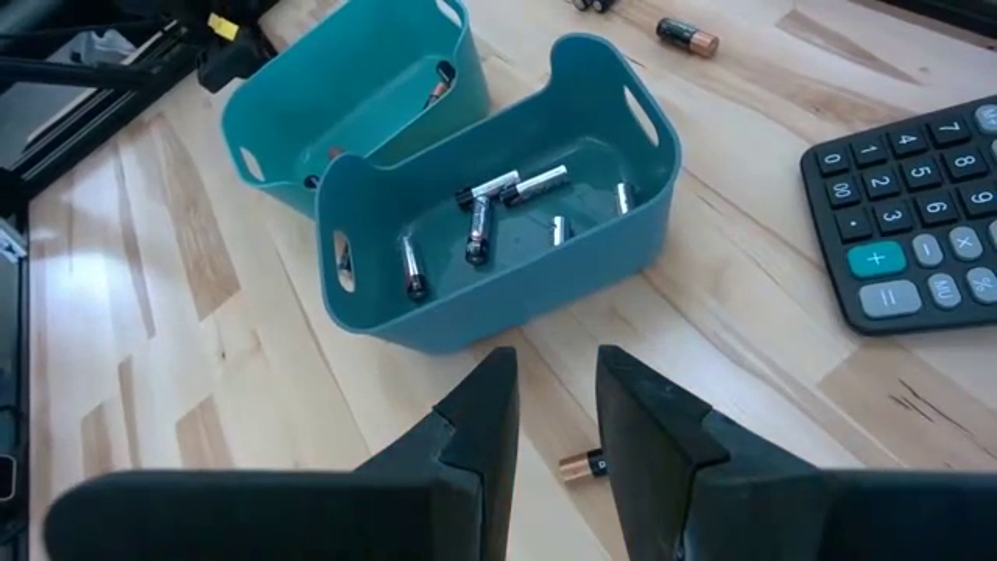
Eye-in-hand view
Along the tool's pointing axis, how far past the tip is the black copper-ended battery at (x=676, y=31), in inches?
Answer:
About 12.4 in
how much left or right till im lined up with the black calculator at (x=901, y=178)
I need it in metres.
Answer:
0.192 m right
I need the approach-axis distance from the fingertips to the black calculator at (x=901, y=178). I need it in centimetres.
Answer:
About 16.4 cm
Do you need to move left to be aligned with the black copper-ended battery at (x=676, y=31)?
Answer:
No
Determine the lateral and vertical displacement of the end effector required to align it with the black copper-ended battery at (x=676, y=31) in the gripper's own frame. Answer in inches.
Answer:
4.6 in right / 4.0 in up
